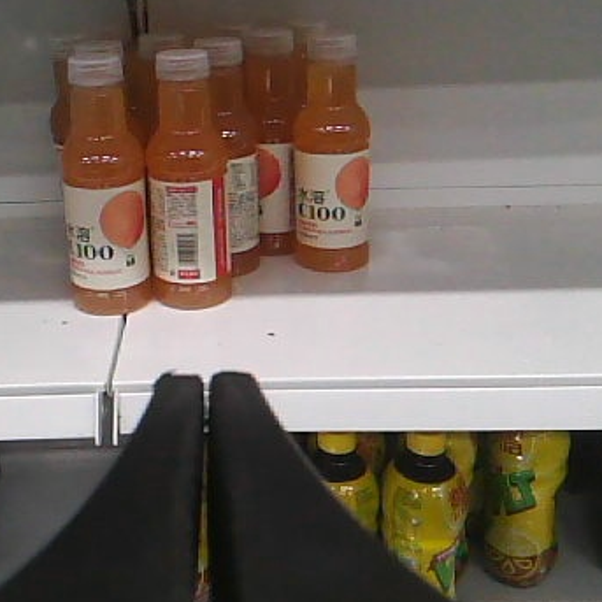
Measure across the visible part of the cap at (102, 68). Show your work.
Physical size ≈ 3.8 cm
Edge pixels: (70, 71), (122, 67)
Size in pixels = sqrt((122 - 70)^2 + (71 - 67)^2) = 52 px
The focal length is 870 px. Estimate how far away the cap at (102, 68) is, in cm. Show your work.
Distance = focal length * physical size / size in pixels = 870 * 3.8 / 52 = 63.6 cm
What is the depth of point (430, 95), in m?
0.85
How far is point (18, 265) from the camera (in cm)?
77.5
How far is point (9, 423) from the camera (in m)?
0.58
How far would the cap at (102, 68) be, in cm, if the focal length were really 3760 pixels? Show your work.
Distance = focal length * physical size / size in pixels = 3760 * 3.8 / 52 = 274.8 cm
